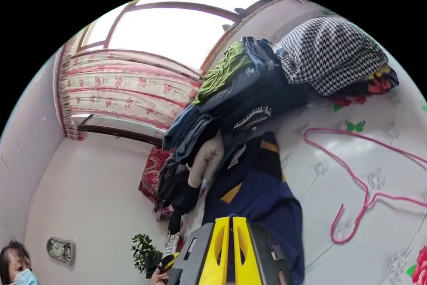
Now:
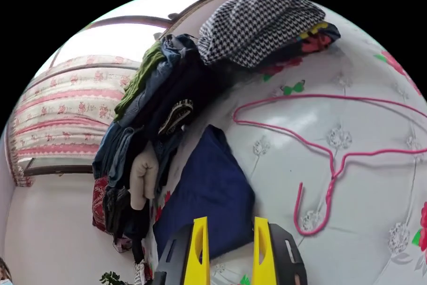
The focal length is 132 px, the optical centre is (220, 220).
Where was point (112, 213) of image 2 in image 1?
[167, 184]
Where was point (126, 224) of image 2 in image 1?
[177, 196]
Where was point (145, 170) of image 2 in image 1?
[211, 155]
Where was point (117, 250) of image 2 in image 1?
[155, 217]
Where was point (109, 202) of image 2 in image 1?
[167, 173]
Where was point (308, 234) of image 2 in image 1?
[338, 242]
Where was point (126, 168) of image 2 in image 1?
[195, 148]
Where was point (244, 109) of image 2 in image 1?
[314, 131]
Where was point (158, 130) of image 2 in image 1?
[234, 125]
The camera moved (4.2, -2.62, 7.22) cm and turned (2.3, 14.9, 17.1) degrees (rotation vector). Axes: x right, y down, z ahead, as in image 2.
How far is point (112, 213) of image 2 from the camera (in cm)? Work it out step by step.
Same point in image 1: (167, 184)
Lens distortion: too large to triangulate
Depth ~ 64.1 cm
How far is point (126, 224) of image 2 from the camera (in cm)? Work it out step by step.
Same point in image 1: (177, 196)
Lens distortion: too large to triangulate
Depth ~ 72.1 cm
